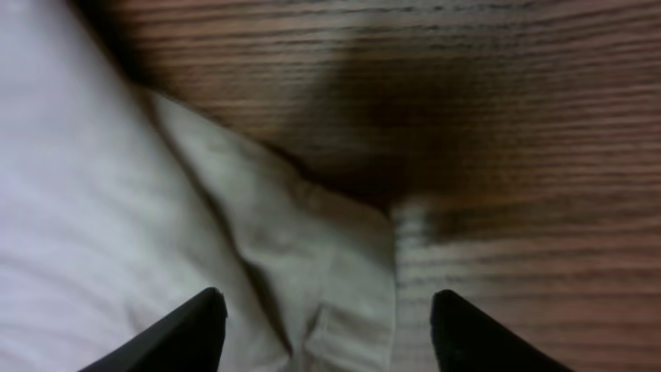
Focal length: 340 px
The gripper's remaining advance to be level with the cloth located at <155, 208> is 3.0 centimetres.
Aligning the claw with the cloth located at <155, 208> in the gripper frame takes 6.0 centimetres to the left and 1.5 centimetres up.
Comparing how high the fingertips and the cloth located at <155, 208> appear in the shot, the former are lower.
